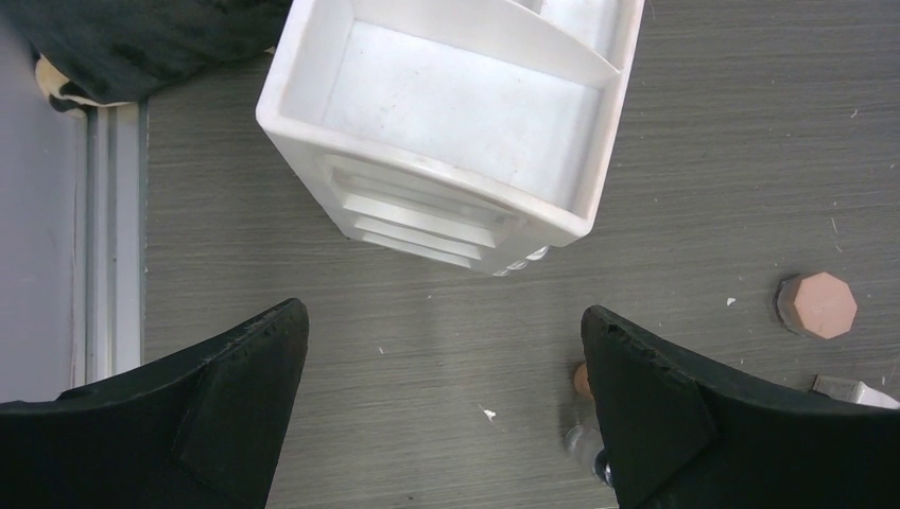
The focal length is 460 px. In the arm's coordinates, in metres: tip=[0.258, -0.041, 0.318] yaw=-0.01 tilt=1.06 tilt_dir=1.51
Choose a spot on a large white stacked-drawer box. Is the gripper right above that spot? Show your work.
Large white stacked-drawer box: at (438, 110)
Going straight down, the gripper lands at: (420, 333)
Offset right in the picture ≈ 0.005 m
Offset up in the picture ≈ 0.122 m
Picture right, in the arm's axes = (cos(yaw), sin(yaw)) = (cos(-0.01), sin(-0.01)) = (1.000, -0.010)
Picture up, in the arm's axes = (-sin(yaw), cos(yaw)) = (0.010, 1.000)
Move = offset right × picture right + offset up × picture up = 0.005 × (1.000, -0.010) + 0.122 × (0.010, 1.000) = (0.006, 0.122) m
Goal = tip + move = (0.258, -0.041) + (0.006, 0.122) = (0.264, 0.081) m
Length of the move = √(0.006² + 0.122²) = 0.122 m
Lined up (within 0.02 m)? 0.122 ≥ 0.02, so no
